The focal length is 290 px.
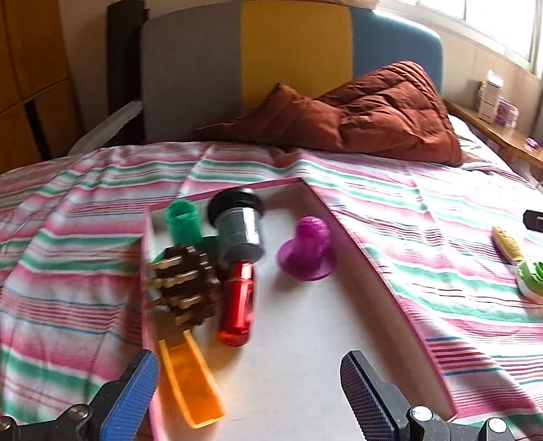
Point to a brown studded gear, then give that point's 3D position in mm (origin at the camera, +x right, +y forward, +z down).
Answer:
[183,287], at (-64, 198, 48)

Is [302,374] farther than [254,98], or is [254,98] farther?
[254,98]

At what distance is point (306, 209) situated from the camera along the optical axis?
0.339m

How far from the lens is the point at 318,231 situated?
0.254 meters

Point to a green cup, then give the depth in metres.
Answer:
(183, 223), 0.239 metres

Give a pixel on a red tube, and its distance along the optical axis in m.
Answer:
(237,305), 0.209 m

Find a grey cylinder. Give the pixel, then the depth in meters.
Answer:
(239,230), 0.250 meters

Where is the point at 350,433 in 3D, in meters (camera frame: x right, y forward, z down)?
(0.057, 0.150, 0.139)

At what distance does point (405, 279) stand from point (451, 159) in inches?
16.49

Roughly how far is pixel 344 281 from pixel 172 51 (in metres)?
1.014

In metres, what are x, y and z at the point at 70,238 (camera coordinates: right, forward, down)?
(-0.266, 0.317, 0.012)

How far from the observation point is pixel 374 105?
567 millimetres

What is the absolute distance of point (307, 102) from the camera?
45.9 cm

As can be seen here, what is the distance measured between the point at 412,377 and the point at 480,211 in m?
0.363

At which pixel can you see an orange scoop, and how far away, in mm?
(190,381), 164 mm

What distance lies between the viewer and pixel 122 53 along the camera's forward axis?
910 mm

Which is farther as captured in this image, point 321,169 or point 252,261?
point 321,169

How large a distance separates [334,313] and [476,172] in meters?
0.543

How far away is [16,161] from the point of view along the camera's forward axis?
78.4 cm

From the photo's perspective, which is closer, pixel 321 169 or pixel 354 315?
pixel 354 315

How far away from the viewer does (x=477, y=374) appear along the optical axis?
0.173 meters

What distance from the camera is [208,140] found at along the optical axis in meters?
0.539

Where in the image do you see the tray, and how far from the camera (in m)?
(298, 417), 0.161 m
